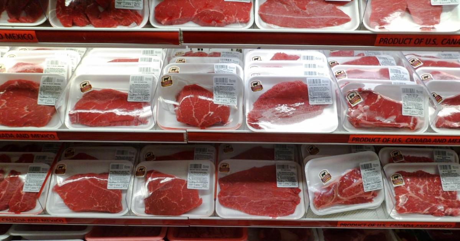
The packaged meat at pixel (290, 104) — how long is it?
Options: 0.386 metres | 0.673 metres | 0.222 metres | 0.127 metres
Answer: 0.222 metres
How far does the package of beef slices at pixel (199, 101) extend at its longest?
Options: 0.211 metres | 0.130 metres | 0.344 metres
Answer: 0.211 metres
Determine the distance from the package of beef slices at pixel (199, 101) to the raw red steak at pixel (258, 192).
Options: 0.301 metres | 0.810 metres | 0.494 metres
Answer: 0.301 metres
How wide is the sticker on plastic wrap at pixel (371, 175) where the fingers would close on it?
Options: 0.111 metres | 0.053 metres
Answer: 0.053 metres
